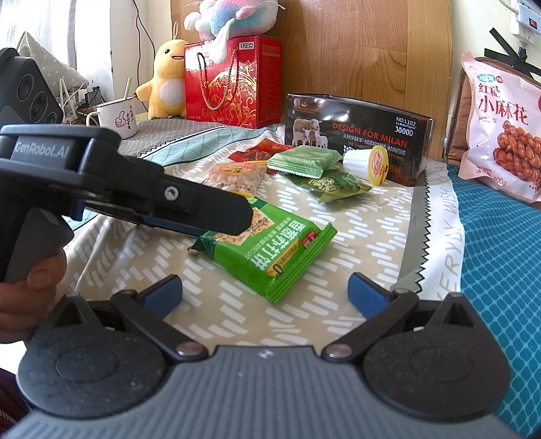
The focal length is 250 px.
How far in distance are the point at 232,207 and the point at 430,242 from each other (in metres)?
0.17

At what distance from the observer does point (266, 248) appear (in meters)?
0.15

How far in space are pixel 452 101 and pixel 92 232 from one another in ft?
1.89

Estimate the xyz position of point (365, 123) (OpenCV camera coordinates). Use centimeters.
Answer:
(12.4, -11.3, 27.6)

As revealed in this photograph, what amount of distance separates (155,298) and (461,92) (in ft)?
1.76

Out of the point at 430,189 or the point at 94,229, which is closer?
the point at 94,229

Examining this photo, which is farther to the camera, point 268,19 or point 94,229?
point 268,19

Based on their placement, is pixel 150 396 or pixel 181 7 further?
pixel 181 7

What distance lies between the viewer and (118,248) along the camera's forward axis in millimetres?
178

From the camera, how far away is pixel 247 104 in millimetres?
473

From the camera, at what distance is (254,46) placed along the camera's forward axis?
401 millimetres

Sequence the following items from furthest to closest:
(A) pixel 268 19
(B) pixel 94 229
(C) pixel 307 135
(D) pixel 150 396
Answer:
(A) pixel 268 19 → (C) pixel 307 135 → (B) pixel 94 229 → (D) pixel 150 396

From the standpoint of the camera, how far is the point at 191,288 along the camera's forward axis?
150mm

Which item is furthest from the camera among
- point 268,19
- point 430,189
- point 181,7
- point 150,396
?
point 181,7

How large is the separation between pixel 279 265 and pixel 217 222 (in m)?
0.06

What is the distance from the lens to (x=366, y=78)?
0.42m

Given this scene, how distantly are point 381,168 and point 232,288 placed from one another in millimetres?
215

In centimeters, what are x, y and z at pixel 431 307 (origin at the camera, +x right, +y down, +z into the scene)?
(6.0, 3.2, 7.2)

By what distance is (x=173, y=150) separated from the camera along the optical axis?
1.131 ft

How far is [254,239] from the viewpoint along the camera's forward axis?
0.531ft

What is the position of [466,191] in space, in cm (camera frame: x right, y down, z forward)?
(26.0, -3.3, 24.6)

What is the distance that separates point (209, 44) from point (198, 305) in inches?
20.63

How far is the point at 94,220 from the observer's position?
19.0 cm
